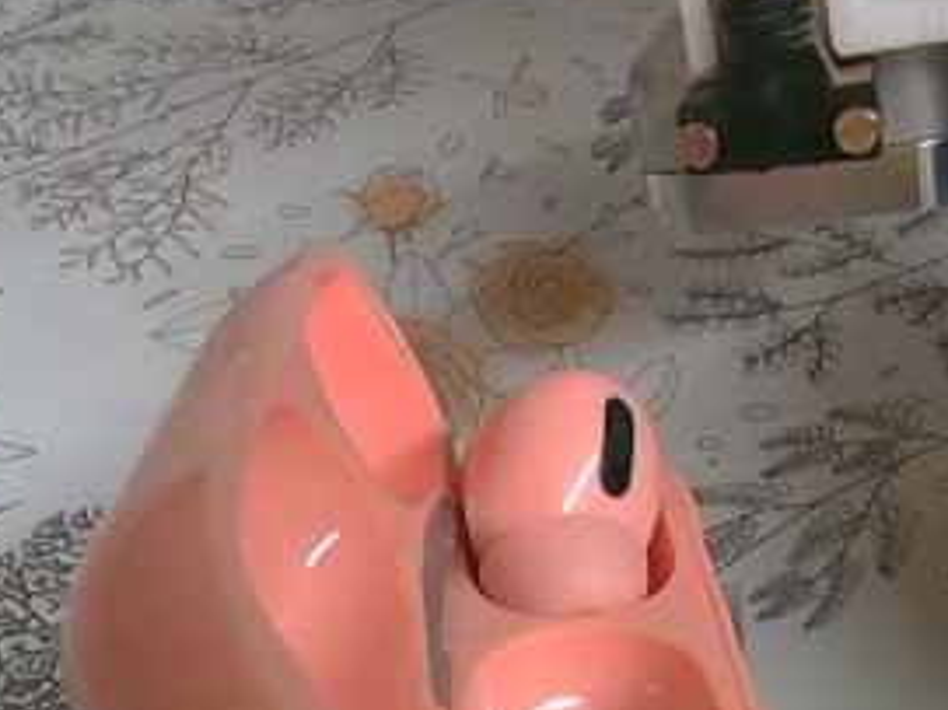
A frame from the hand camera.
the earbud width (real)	0.014m
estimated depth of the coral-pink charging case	0.061m
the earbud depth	0.096m
